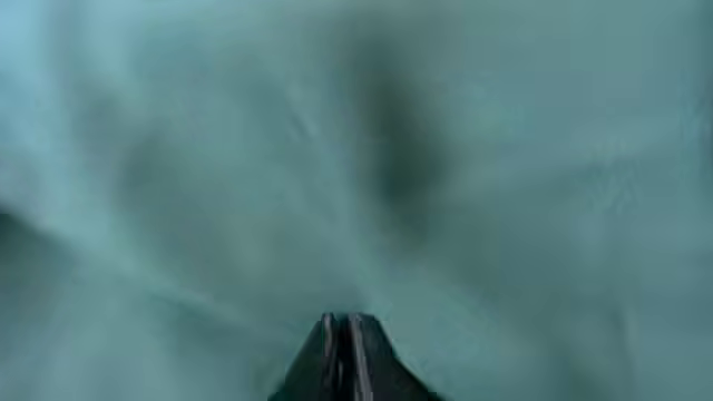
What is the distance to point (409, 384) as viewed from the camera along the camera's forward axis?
0.194 feet

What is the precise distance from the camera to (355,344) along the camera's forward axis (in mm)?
74
